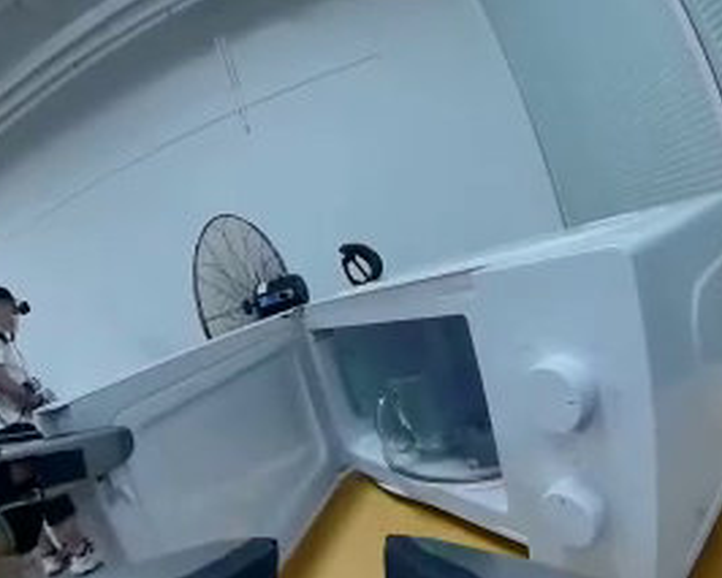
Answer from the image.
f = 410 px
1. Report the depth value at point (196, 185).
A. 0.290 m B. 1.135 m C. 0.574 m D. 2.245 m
D. 2.245 m
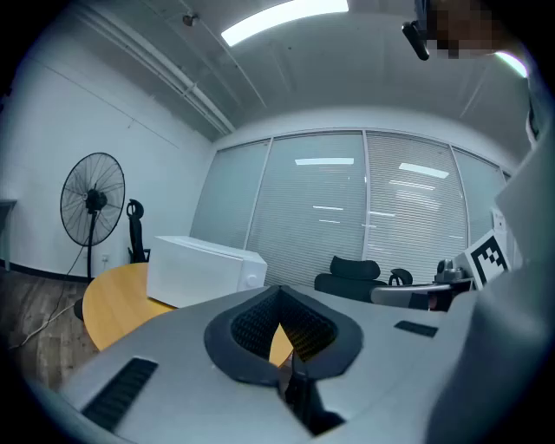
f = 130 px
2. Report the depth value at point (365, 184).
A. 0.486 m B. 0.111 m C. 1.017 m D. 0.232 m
C. 1.017 m
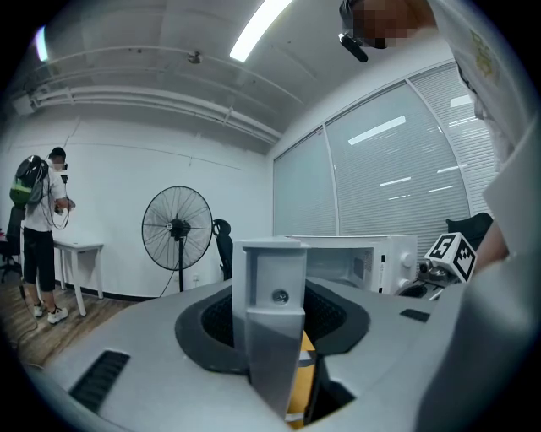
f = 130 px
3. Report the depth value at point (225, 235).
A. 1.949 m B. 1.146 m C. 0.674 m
B. 1.146 m
